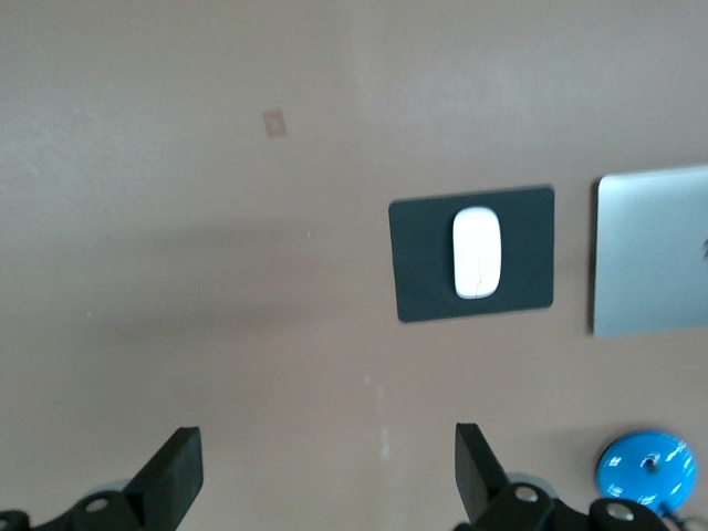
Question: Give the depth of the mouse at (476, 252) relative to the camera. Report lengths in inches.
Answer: 21.0 inches.

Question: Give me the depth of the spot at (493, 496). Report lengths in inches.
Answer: 4.4 inches.

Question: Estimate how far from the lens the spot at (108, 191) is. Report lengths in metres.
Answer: 0.517 metres.

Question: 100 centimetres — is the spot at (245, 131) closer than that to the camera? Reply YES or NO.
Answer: YES.

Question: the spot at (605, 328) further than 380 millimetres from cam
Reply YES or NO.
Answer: YES.

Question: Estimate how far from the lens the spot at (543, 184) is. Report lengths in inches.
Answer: 20.8 inches.

